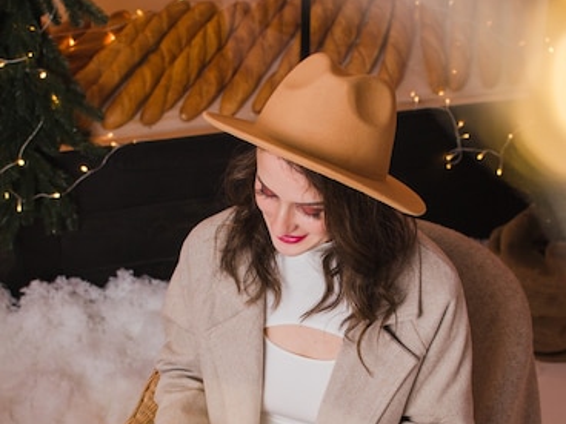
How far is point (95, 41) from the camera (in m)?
2.648
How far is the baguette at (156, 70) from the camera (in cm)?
269.9
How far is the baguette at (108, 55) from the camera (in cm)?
264.8
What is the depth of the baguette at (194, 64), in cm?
273.8
